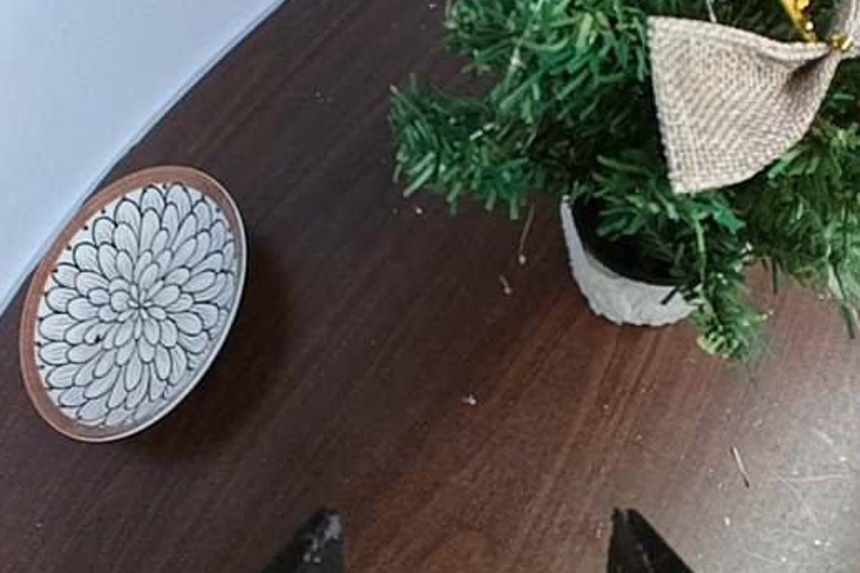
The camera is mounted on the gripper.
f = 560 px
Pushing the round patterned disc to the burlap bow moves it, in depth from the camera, closer
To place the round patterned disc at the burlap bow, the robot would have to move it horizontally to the right in the image.
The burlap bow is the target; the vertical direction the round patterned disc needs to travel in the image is up.
